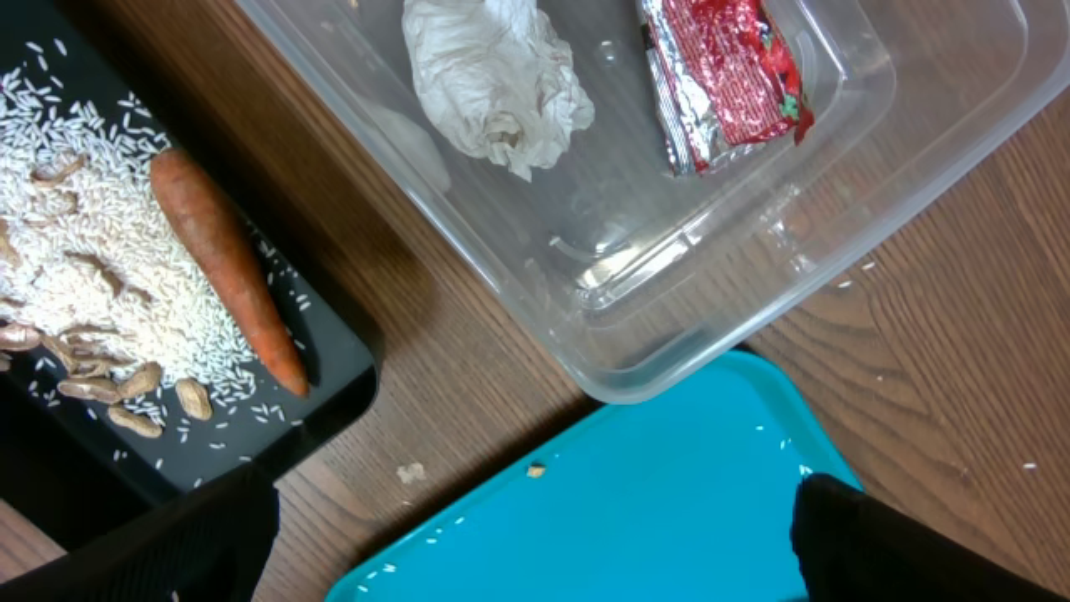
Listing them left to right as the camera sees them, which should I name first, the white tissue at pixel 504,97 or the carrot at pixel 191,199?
the carrot
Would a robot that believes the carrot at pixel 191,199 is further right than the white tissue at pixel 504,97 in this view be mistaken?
yes
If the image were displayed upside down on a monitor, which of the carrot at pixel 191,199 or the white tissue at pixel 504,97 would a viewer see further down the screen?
the white tissue
